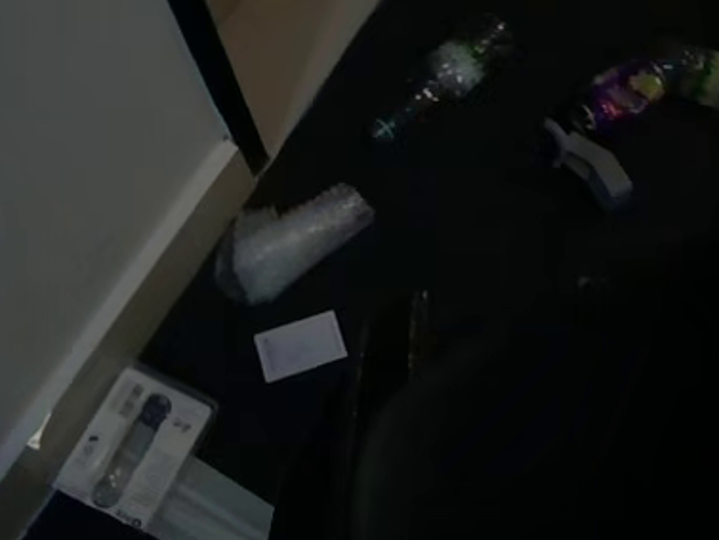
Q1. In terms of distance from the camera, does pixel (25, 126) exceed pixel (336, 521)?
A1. yes

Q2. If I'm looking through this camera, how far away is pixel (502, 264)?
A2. 73.6 cm

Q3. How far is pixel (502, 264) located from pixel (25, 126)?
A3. 42.6 cm

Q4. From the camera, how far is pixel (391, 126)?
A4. 77.9 cm

